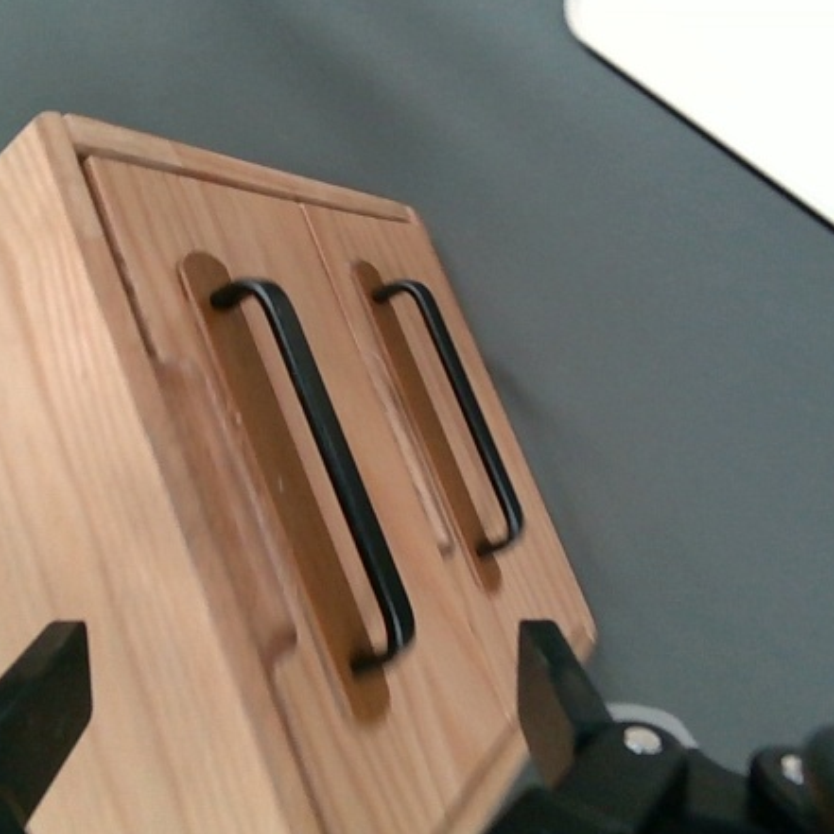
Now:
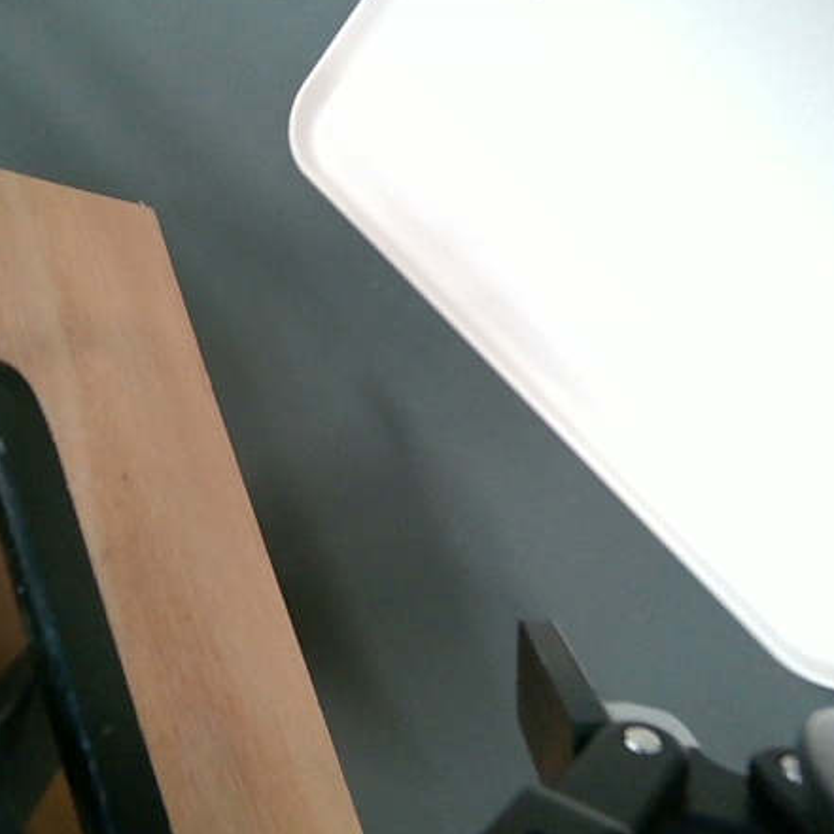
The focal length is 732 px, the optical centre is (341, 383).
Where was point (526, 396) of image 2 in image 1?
[795, 192]
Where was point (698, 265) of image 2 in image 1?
out of view
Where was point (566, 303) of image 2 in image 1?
[832, 110]
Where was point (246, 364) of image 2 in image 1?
[524, 204]
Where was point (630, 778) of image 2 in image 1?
on the gripper
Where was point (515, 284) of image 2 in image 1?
[783, 101]
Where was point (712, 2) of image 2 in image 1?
out of view
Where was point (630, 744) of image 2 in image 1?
on the gripper
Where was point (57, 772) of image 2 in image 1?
on the gripper
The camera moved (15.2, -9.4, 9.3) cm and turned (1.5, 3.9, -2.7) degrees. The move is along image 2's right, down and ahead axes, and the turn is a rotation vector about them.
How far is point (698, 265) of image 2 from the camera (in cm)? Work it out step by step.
Same point in image 1: out of view, so can't triangulate
Depth ~ 30.9 cm
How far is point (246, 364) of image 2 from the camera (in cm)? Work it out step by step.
Same point in image 1: (524, 204)
Lens distortion: small
Corrected for the turn = (524, 204) rotated by (-1.5, -3.9, 2.7) degrees = (479, 234)
Shift in x = 479 - 246 = 233 px
Pixels from centre = 479 - 341 = 138 px
Depth = (focal length * move right - pixels from centre * move ahead) / shift = (732 * 15.2 - 138 * 9.3) / 233 = (11126.4 - 1283.4) / 233 = 9843 / 233 = 42.2 cm
